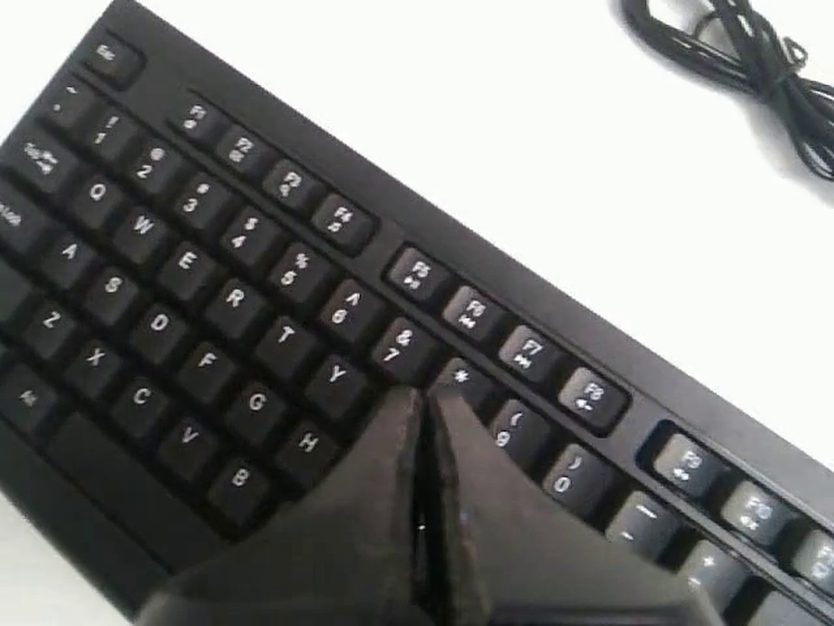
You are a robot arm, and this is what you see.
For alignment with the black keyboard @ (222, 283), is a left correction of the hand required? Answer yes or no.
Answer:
yes
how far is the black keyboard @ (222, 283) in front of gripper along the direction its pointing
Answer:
Around 7.8 centimeters to go.
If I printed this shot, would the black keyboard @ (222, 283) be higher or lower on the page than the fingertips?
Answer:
In the shot, the black keyboard @ (222, 283) appears higher than the fingertips.
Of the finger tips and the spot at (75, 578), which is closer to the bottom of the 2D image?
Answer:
The spot at (75, 578) is nearer the bottom of the 2D image than the finger tips.
